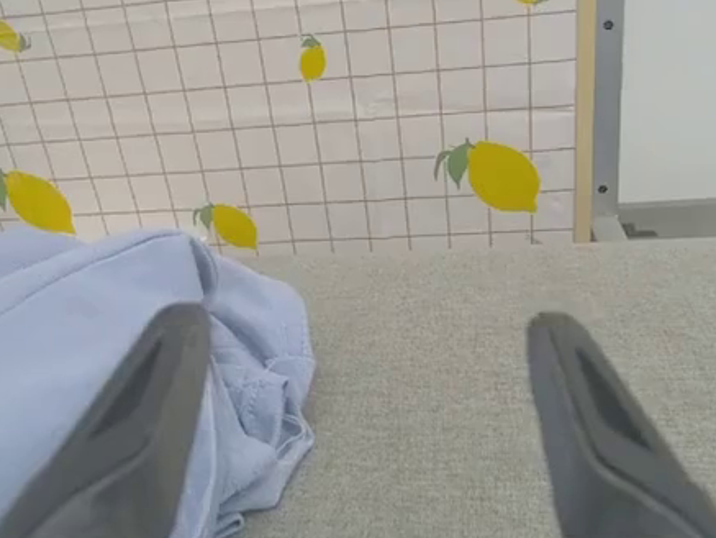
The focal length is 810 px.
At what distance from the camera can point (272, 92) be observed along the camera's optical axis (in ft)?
2.757

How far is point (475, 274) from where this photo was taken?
387 mm

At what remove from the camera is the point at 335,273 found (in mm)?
400

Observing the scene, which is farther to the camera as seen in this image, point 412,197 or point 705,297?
point 412,197

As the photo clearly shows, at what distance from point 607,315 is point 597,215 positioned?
0.692m

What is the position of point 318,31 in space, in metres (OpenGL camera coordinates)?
(-0.039, 0.236, -0.804)

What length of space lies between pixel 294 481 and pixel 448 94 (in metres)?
0.611

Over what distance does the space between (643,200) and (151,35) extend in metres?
0.626

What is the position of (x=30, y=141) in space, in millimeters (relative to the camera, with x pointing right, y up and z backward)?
(-372, 144, -906)

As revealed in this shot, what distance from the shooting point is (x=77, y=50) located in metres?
0.847

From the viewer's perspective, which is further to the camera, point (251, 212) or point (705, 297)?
point (251, 212)

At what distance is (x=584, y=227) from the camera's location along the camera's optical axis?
0.861 metres

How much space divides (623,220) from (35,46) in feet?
2.374

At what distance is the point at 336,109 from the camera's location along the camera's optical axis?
2.755 feet

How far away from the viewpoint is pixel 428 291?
376mm

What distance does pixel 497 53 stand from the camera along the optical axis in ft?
2.589

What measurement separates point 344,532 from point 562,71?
25.12 inches

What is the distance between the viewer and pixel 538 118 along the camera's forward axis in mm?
814

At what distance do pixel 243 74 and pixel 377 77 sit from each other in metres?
0.141

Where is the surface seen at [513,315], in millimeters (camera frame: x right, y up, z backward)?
(67, -21, -350)
